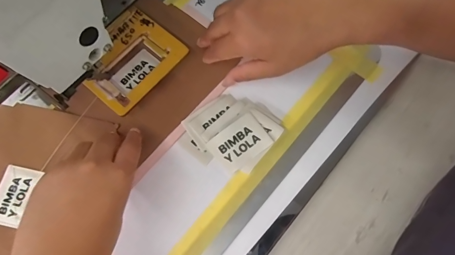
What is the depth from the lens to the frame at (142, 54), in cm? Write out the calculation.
Edge pixels: (93, 93), (161, 26)
Physical size across the view ≈ 10.6 cm
Size in the image = √((161 - 93)² + (93 - 26)²) = 95 px
Focal length ≈ 310 px
Distance from the camera = focal length × physical size / size in the image = 310 × 10.6 / 95 = 34.6 cm
